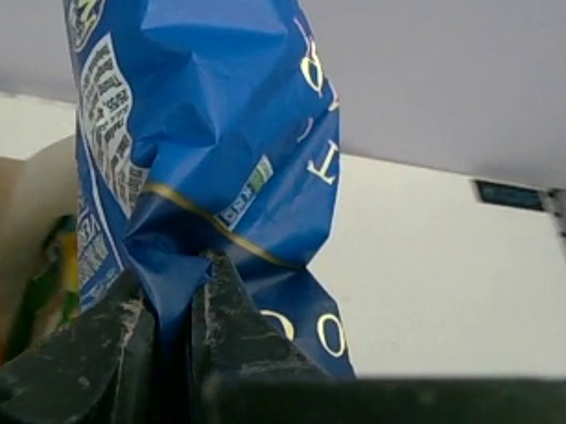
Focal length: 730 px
From the camera's viewpoint, is the surface at (135, 295) closer in than the surface at (509, 338)? (yes/no) Yes.
Depth reading at the surface at (391, 211)? 32.5 in.
How far is the surface at (220, 253) from me, looking through this camera? 5.4 in.
Estimate how far the surface at (23, 115) lies from the surface at (535, 170) in the physical scene. 24.4 in.
Work out how far the surface at (520, 15) is from the camera's viewpoint. 26.7 in.
More than 90 in between the camera and the surface at (535, 170)? (yes/no) No.
